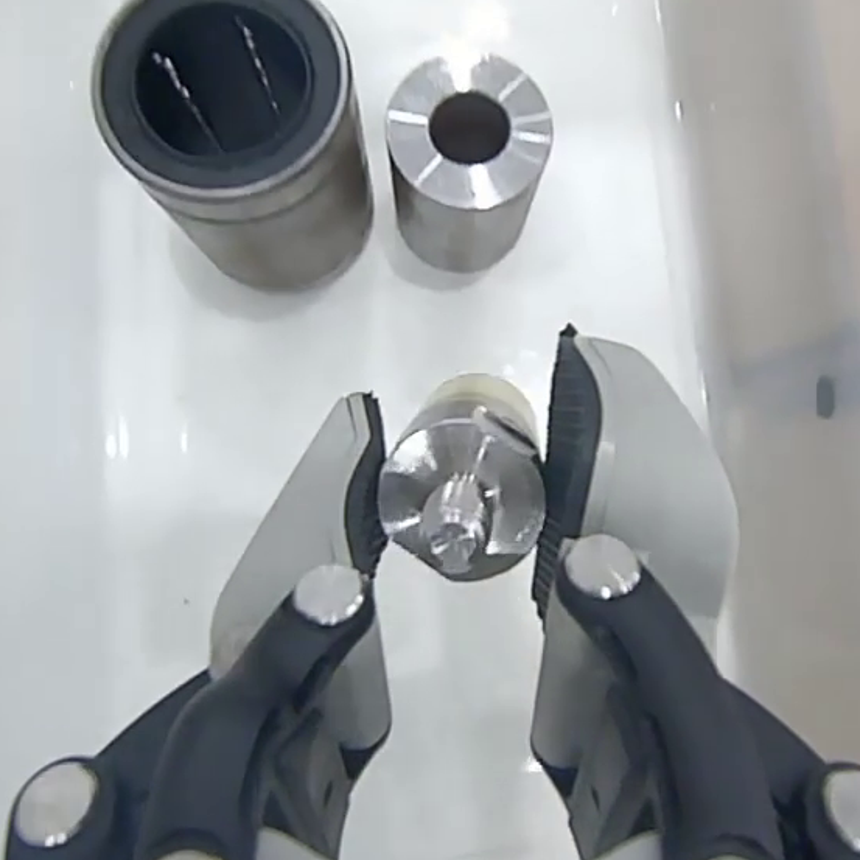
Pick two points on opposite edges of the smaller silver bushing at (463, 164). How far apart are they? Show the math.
Real size ≈ 3.5 cm
Edges: (391, 170), (548, 158)
Apparent size = sqrt((548 - 391)^2 + (170 - 158)^2) = 157 px
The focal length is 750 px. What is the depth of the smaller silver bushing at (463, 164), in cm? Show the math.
Depth = focal length * real size / apparent size = 750 * 3.5 / 157 = 16.7 cm
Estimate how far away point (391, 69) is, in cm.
21.8
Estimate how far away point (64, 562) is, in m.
0.189
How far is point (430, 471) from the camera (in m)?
0.108
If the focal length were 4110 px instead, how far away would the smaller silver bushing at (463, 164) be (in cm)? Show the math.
Depth = focal length * real size / apparent size = 4110 * 3.5 / 157 = 91.6 cm
